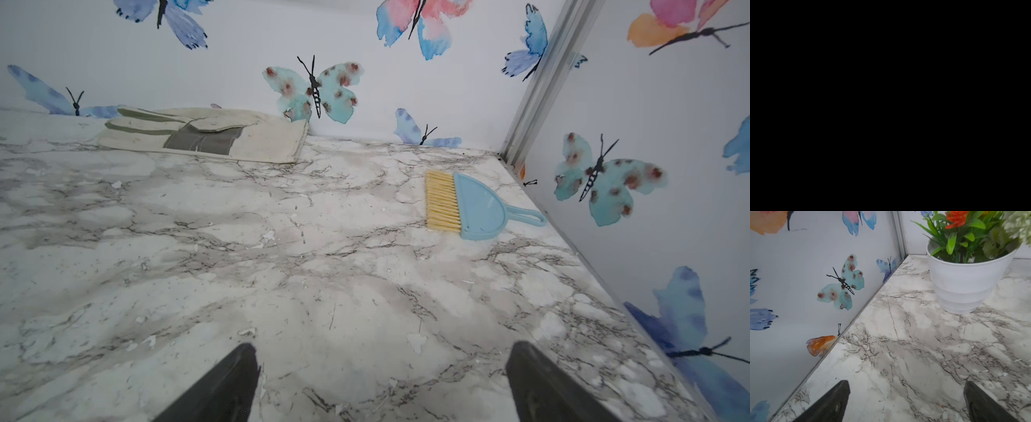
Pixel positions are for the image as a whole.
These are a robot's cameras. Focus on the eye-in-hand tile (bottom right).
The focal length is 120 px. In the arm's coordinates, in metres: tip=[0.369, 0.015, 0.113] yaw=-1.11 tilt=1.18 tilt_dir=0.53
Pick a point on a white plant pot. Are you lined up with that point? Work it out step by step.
White plant pot: pixel (965, 284)
Spot straight below the gripper: (915, 403)
Gap right in the picture ~ 0.090 m
Gap up in the picture ~ 0.122 m
Picture right, in the arm's axes = (cos(yaw), sin(yaw)) = (cos(-1.11), sin(-1.11)) = (0.445, -0.896)
Picture up, in the arm's axes = (-sin(yaw), cos(yaw)) = (0.896, 0.445)
Move = gap right * picture right + gap up * picture up = 0.090 * (0.445, -0.896) + 0.122 * (0.896, 0.445) = (0.149, -0.026) m
New position = tip + move = (0.369, 0.015) + (0.149, -0.026) = (0.518, -0.011) m
Length of the move = sqrt(0.149**2 + (-0.026)**2) = 0.151 m
Lined up (within 0.02 m)? 0.151 >= 0.02, so no
